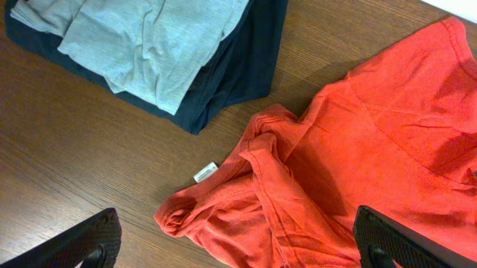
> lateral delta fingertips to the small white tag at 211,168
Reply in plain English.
The lateral move that lines the hand up with the small white tag at 211,168 is 3.7 centimeters left.
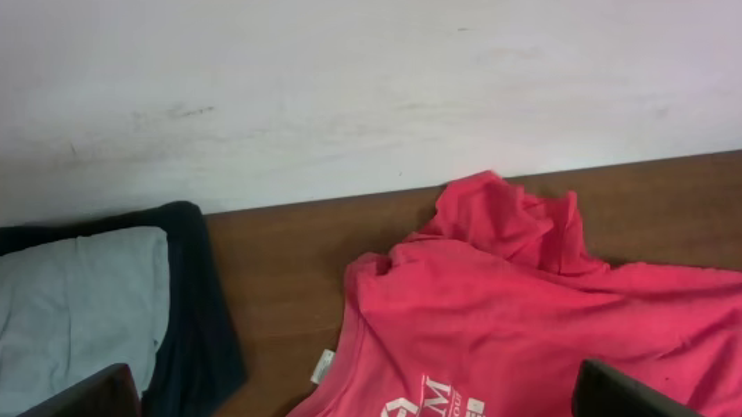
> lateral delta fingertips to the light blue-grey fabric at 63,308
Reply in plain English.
The lateral move that lines the hand up with the light blue-grey fabric at 63,308 is 24.9 centimeters left.
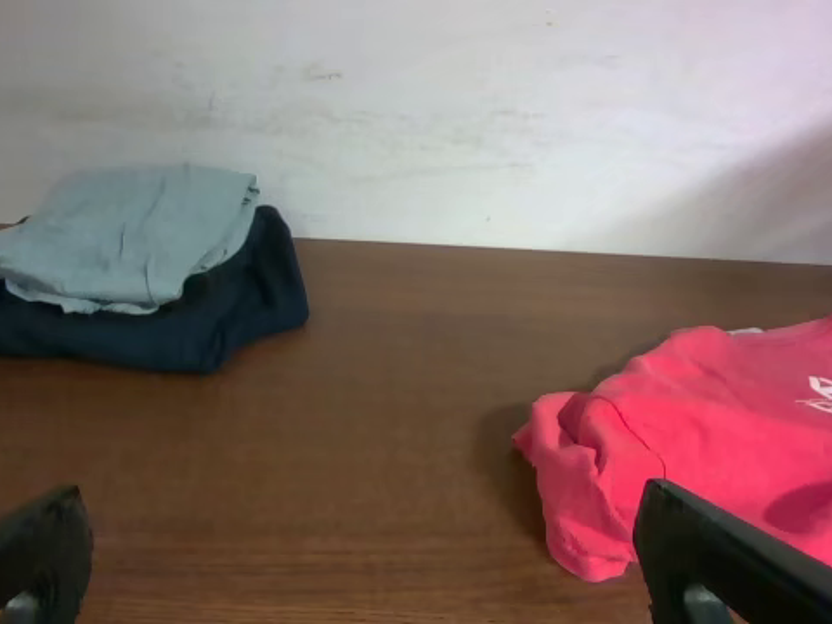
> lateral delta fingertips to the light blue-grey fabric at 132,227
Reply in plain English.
The lateral move that lines the hand up with the light blue-grey fabric at 132,227 is 18.0 centimeters left.
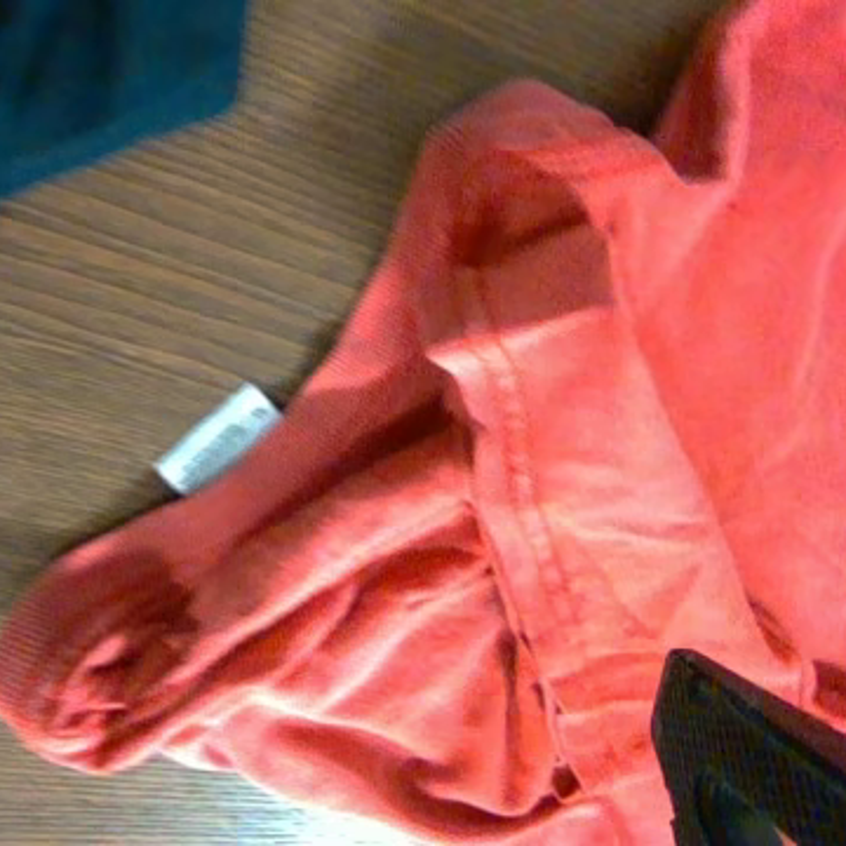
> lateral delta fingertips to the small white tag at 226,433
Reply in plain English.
The lateral move that lines the hand up with the small white tag at 226,433 is 2.3 centimeters left.
